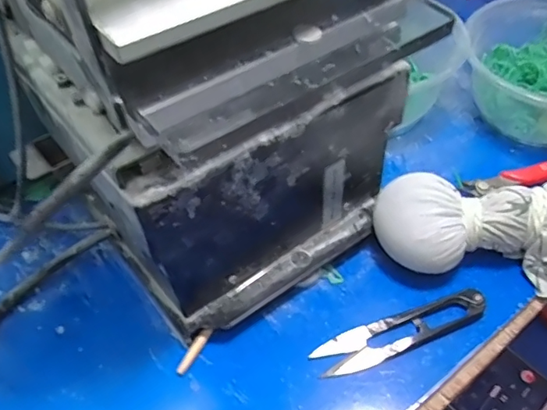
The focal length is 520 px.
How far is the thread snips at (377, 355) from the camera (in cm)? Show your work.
Opposite edges: (310, 359), (482, 294)
True size ≈ 10.4 cm
Size in pixels = √((482 − 310)² + (359 − 294)²) = 184 px
Depth = focal length × true size ÷ size in pixels = 520 × 10.4 ÷ 184 = 29.4 cm
